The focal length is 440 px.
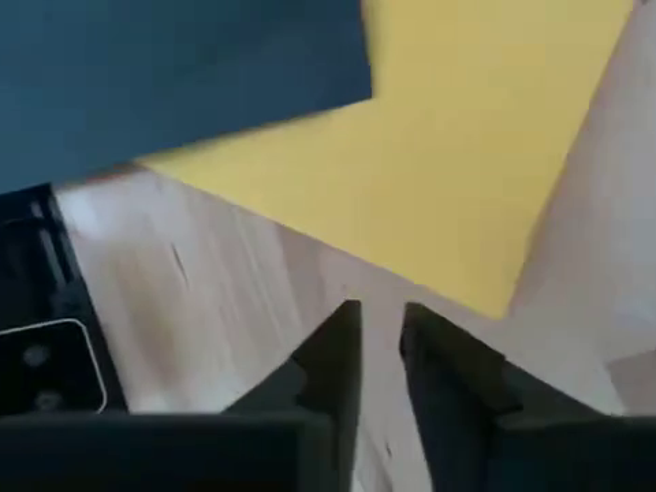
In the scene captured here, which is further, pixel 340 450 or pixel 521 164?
pixel 521 164

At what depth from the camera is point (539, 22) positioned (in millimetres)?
125

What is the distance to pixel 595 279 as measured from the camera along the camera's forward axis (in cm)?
12.1

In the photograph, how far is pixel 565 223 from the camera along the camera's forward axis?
124mm

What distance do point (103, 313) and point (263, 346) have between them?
0.087 m

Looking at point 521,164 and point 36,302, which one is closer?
point 521,164

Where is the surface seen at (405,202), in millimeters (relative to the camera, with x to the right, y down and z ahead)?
(25, -14, 145)

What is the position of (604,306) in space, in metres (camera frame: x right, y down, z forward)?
(0.078, 0.017, 0.120)

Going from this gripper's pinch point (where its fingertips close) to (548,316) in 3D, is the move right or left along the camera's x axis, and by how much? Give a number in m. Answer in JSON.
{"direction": "right", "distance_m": 0.049}

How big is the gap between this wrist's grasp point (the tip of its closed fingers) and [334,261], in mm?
52

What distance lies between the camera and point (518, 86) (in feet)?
0.421

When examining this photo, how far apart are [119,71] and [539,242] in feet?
0.589

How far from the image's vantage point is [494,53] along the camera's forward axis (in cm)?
13.1

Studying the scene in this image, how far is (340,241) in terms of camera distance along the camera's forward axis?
15.5cm

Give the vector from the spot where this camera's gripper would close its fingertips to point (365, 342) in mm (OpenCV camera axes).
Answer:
(-2, 15, 44)

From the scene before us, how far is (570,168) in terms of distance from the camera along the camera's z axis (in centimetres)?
12.3

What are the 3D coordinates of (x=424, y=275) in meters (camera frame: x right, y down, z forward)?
(0.031, 0.010, 0.143)

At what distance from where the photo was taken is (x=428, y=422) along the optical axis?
0.275 feet

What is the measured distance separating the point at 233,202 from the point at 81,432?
145 millimetres

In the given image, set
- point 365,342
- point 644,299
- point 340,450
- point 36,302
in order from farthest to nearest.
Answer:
point 36,302 > point 365,342 > point 644,299 > point 340,450

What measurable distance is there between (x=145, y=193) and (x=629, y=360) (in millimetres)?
187

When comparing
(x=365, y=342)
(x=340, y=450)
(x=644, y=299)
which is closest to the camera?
(x=340, y=450)

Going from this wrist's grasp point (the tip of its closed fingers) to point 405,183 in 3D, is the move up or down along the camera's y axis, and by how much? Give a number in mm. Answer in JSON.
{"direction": "up", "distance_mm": 39}

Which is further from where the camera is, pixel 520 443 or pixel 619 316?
pixel 619 316

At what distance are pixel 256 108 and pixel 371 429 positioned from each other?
0.123 meters

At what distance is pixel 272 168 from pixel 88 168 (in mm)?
94

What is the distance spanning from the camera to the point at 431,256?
0.464 ft
